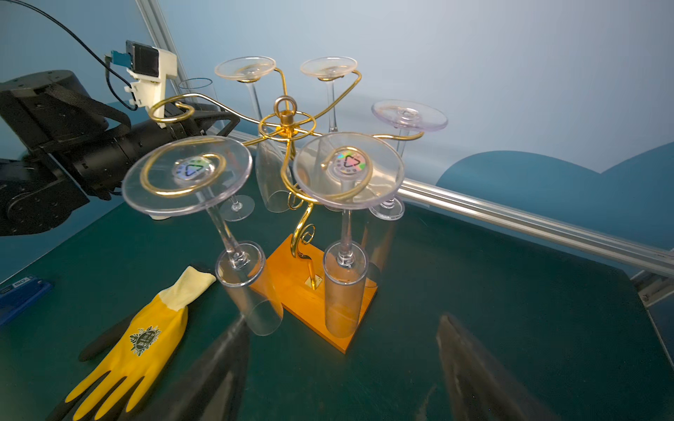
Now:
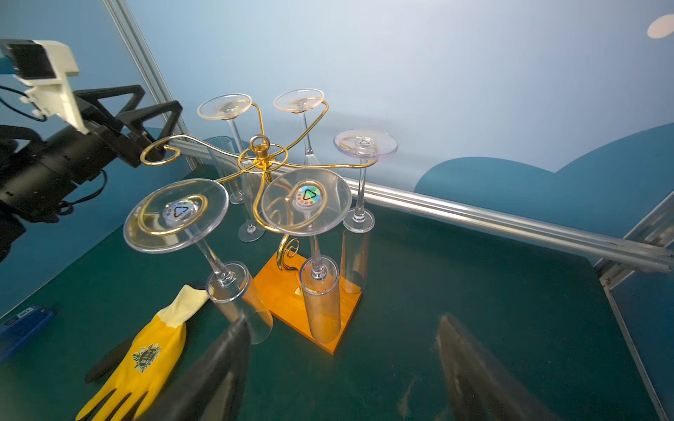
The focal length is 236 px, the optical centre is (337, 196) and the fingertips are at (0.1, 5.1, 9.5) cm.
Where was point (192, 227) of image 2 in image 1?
[205, 190]
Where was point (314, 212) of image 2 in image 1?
[358, 182]
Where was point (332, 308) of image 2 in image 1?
[355, 300]
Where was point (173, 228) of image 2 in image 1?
[183, 189]
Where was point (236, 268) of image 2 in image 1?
[250, 249]
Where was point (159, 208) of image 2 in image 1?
[168, 165]
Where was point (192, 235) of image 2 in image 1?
[204, 199]
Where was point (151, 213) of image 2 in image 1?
[158, 169]
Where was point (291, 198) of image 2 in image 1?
[328, 164]
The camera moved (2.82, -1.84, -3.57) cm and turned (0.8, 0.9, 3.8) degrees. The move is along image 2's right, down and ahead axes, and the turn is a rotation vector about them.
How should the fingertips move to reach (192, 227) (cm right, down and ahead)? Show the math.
In image 1: (205, 190)
Lens distortion: small, but non-square pixels can throw off triangulation
Depth by eye: about 17.5 cm
Right of the camera: about -10.8 cm
Down from the camera: about 2.1 cm
From the fingertips = (right, down, depth) - fingertips = (-10.8, 2.1, 17.5) - (0.1, 5.1, 9.5) = (-10.9, -3.0, 8.0) cm
Would the fingertips close on that exact spot? no
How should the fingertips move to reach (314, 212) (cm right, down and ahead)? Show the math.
In image 1: (358, 182)
Lens distortion: small
Corrected for the turn = (358, 182) rotated by (-0.8, -0.9, -3.8) degrees = (353, 184)
Shift in x = 353 - 314 = 39 px
Pixels from centre = 353 - 337 = 16 px
Depth = (focal length * move right - pixels from centre * move ahead) / shift = (236 * 2.82 - 16 * (-3.57)) / 39 = (665.52 - (-57.12)) / 39 = 722.64 / 39 = 18.5 cm
Right of the camera = (x - centre x) * depth / focal length = (314 - 337) * 18.5 / 236 = -1.8 cm
Down from the camera = (y - centre y) * depth / focal length = (212 - 196) * 18.5 / 236 = 1.3 cm
From the fingertips = (right, down, depth) - fingertips = (-1.8, 1.3, 18.5) - (0.1, 5.1, 9.5) = (-1.9, -3.8, 9.0) cm
Would the fingertips close on that exact spot? no
